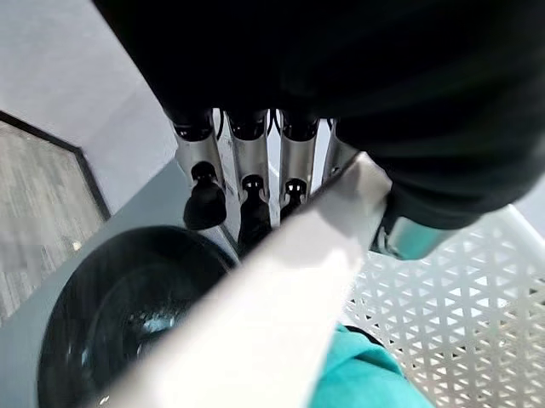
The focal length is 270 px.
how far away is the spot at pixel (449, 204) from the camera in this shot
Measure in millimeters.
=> 68
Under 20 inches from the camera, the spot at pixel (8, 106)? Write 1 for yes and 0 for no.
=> 0
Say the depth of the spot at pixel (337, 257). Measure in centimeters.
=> 7.6
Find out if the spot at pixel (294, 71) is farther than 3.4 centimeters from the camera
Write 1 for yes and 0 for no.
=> 1
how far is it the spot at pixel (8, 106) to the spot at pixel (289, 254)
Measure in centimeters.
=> 161.6
